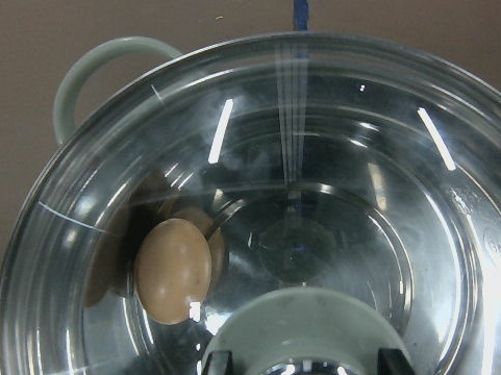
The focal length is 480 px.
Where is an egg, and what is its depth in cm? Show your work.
Location: (174, 261)
Endpoints: (172, 218), (172, 323)
Size in pixels = 323 - 218 = 105 px
Actual size ≈ 5.7 cm
Distance = focal length · actual size / size in pixels = 480 · 5.7 / 105 = 26.1 cm
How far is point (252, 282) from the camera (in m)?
0.29
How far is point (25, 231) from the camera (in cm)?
18.9
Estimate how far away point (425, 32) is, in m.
0.31
